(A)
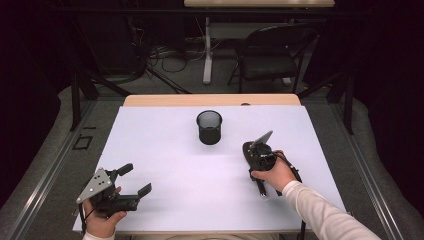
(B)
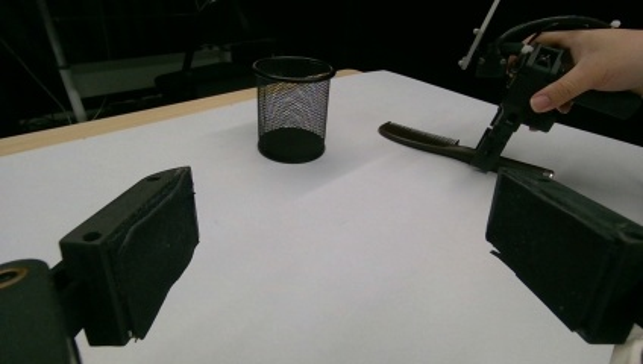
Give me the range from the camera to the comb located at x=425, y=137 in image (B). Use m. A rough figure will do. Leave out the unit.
0.44
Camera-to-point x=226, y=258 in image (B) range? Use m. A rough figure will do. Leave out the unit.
0.25
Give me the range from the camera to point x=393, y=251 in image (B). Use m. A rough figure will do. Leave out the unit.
0.28
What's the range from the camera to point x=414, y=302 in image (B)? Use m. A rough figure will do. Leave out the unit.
0.24
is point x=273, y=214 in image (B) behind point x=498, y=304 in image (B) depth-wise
yes
